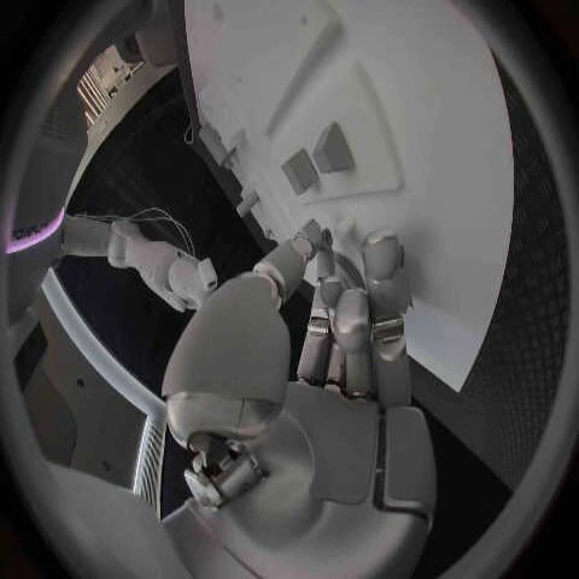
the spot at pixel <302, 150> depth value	0.10 m
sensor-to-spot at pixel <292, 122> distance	0.10 m
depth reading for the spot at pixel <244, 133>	0.16 m
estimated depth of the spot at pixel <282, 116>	0.10 m
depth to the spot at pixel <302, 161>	0.10 m
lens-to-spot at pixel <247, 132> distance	0.15 m
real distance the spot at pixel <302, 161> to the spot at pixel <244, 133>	0.12 m
